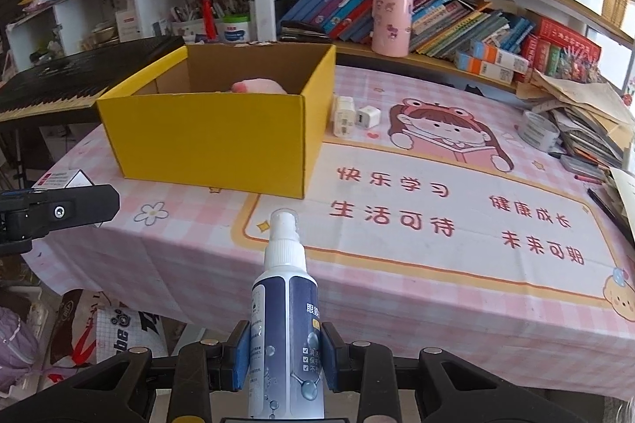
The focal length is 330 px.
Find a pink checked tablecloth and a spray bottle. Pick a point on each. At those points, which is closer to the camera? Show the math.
Pink checked tablecloth: at (449, 294), depth ≈ 26.1 cm
Spray bottle: at (285, 307), depth ≈ 12.5 cm
Depths: 12.5 < 26.1
Answer: spray bottle
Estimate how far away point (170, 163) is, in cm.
34.2
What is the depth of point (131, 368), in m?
0.075
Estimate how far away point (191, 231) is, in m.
0.316
